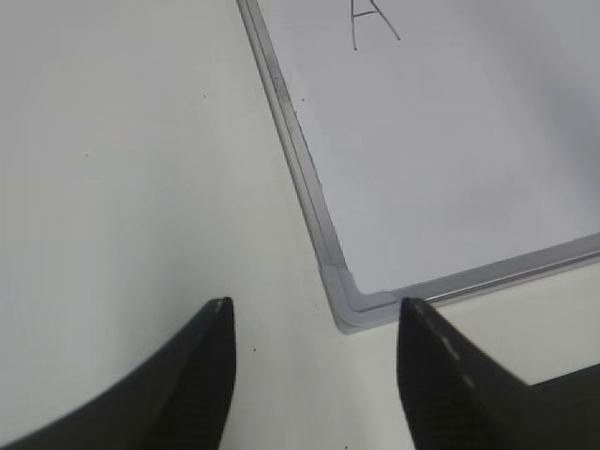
Operator: Checking: how far is the point at (265, 211) from my camera right now?
Robot: 37.3 centimetres
Operator: What's the camera depth reading for the point at (170, 277)?
Robot: 35.1 centimetres
Operator: Who's farther from the camera here, the point at (334, 31) or the point at (379, 233)?
Robot: the point at (334, 31)
Operator: So how far away from us is the point at (309, 94) in this picture?
Robot: 41.7 centimetres
Operator: Depth reading at the point at (76, 75)?
Robot: 45.4 centimetres
